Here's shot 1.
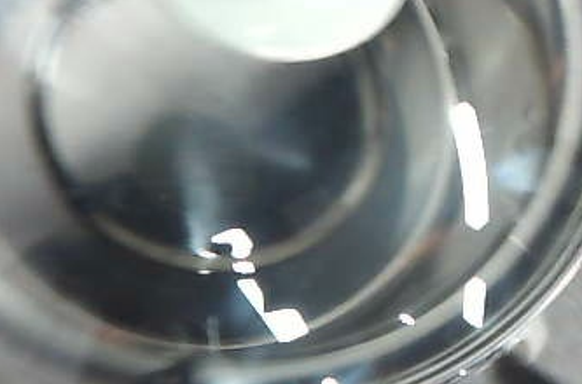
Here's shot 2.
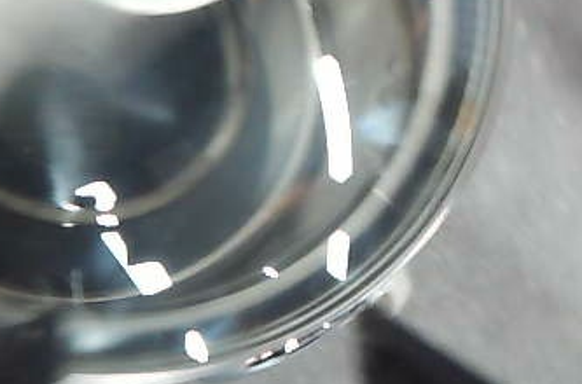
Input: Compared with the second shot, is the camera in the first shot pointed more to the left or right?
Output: Left.
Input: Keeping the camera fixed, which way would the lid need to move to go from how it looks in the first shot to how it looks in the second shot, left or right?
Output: Left.
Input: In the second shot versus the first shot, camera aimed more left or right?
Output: Right.
